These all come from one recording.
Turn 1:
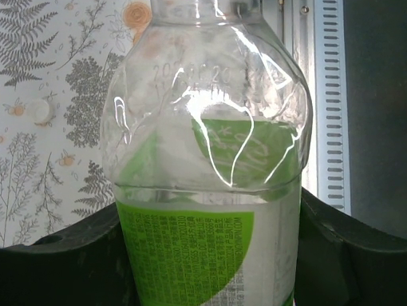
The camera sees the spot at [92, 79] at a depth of 41.2cm.
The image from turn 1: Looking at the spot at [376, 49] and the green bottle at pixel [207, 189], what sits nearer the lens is the green bottle at pixel [207, 189].
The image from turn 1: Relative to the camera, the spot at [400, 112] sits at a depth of 38.6cm.
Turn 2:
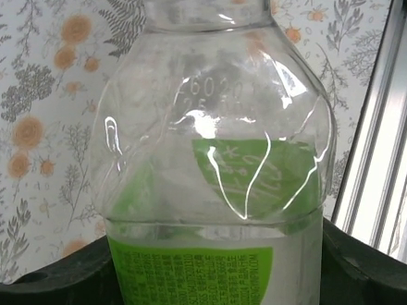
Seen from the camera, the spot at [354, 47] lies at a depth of 41.0cm.
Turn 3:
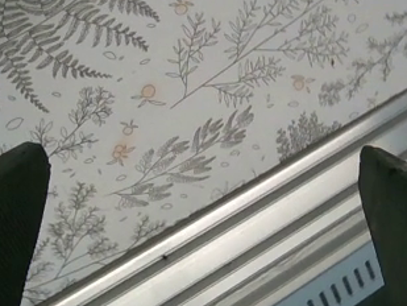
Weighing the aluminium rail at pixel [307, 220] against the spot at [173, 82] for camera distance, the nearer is the spot at [173, 82].
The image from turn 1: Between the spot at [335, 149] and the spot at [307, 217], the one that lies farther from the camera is the spot at [335, 149].
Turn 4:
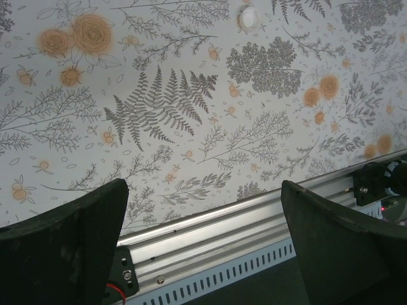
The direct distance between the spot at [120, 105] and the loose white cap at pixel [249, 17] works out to 21.8cm.
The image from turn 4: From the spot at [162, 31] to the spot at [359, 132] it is 38.5cm.
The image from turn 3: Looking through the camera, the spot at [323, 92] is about 36.8cm away.
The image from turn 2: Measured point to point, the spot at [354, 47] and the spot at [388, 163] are 13.9cm apart.
